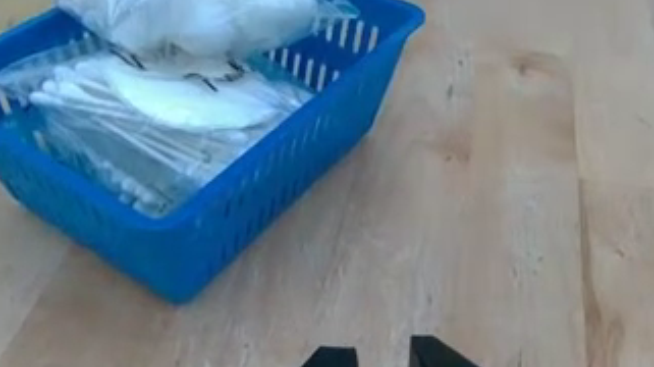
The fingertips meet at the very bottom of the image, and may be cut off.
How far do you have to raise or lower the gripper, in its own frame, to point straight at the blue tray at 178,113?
0.9 inches up.
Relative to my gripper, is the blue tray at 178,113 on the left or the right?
Left.
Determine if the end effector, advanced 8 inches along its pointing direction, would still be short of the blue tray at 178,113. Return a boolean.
False
